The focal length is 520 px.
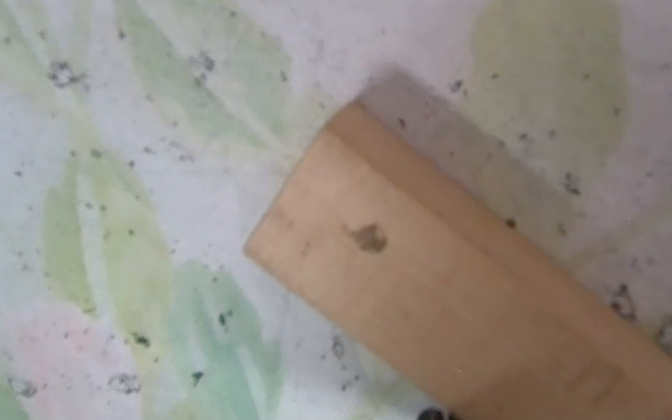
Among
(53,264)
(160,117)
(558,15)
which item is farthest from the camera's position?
(53,264)

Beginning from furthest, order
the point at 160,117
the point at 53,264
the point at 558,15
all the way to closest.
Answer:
the point at 53,264, the point at 160,117, the point at 558,15

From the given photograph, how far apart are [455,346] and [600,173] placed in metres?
0.034

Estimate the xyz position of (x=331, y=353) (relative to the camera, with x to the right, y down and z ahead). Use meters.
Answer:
(0.000, 0.025, 0.107)

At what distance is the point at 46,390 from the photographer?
13.5 cm

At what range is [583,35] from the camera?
0.069m

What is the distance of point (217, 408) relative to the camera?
0.399 feet

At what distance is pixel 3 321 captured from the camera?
130 mm

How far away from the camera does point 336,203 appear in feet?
0.256

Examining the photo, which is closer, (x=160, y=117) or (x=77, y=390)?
(x=160, y=117)

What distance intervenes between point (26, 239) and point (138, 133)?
0.116 feet

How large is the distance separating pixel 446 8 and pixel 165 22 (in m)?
0.047

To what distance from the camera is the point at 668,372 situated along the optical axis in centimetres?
8.0

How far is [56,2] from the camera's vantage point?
0.097 metres

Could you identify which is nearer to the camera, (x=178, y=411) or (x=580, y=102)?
(x=580, y=102)

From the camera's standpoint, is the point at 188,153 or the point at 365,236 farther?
the point at 188,153

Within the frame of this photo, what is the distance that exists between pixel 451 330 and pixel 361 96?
0.121 ft

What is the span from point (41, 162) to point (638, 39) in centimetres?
10.7

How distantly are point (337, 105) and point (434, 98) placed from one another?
0.016 m

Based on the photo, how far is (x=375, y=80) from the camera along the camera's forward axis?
0.273ft

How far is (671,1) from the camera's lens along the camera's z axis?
2.48 inches

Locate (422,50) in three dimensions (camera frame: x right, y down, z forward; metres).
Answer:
(0.014, -0.023, 0.079)

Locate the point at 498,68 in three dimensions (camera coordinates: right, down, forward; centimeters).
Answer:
(2.5, -2.0, 7.5)
